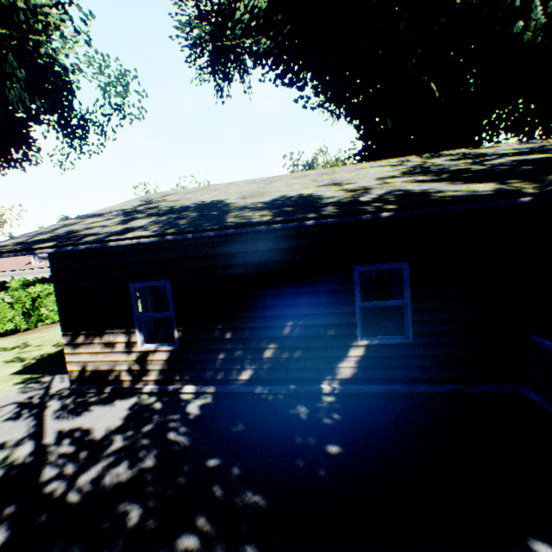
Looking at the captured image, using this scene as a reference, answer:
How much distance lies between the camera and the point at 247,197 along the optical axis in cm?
690

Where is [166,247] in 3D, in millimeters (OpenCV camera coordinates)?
(-2439, -622, 6121)

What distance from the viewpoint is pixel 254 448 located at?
4461 mm

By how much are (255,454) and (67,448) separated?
3.43m

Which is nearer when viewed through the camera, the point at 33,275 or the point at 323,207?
the point at 323,207

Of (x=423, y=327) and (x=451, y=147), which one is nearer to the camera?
(x=423, y=327)

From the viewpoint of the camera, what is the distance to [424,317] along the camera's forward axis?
536cm

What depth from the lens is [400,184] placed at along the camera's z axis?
5531 mm

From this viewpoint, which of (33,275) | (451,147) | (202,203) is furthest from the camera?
(33,275)

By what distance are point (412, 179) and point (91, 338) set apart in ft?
26.9

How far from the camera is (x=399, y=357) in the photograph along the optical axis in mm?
5527

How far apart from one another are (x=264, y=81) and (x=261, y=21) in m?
5.26

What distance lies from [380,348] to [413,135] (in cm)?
1691

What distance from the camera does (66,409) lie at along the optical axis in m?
6.23

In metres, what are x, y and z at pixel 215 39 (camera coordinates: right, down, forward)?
(-3.06, -11.93, 13.91)

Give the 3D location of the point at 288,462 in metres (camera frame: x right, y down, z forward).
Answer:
(0.19, 2.77, 4.09)

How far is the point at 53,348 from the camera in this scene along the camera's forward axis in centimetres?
1109

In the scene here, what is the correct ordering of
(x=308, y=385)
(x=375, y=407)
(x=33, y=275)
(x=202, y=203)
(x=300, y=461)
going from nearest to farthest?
1. (x=300, y=461)
2. (x=375, y=407)
3. (x=308, y=385)
4. (x=202, y=203)
5. (x=33, y=275)

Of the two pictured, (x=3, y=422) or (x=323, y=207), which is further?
(x=3, y=422)

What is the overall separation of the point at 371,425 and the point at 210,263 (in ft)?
14.3

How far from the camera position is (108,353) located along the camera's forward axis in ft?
22.0

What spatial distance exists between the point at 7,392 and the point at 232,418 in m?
6.73

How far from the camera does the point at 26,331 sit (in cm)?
1455
